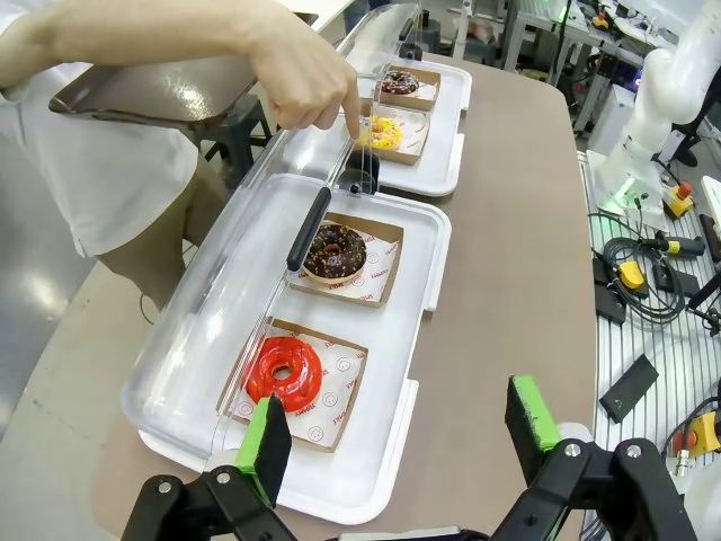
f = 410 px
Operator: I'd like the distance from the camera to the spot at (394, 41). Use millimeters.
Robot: 617 mm
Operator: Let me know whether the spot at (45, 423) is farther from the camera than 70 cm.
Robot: Yes
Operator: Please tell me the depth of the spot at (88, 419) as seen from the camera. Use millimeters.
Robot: 1263 mm
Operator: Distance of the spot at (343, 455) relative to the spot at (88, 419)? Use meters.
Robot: 1.343 m
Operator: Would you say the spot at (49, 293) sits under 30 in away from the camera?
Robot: No
